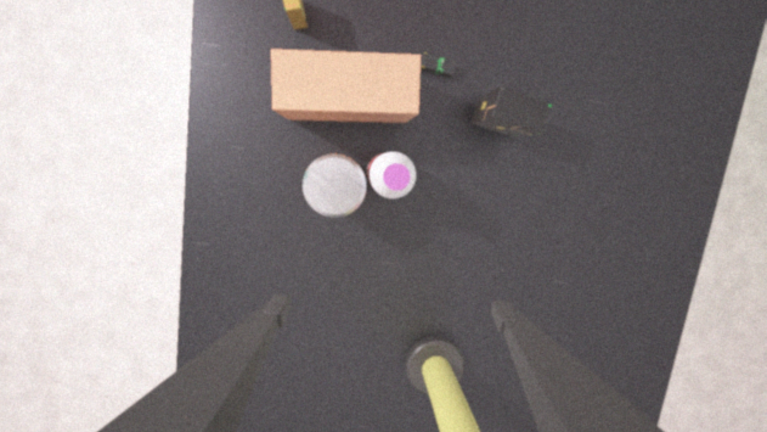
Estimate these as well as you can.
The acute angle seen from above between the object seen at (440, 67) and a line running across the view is 14 deg.
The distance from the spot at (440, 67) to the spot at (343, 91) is 17 centimetres.
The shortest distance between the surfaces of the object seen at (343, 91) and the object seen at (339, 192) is 5 centimetres.
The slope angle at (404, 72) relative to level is 0 deg.
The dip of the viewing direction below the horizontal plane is 81 deg.
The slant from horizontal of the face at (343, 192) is 0 deg.
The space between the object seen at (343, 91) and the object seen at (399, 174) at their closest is 4 centimetres.
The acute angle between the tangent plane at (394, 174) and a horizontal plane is 0 deg.
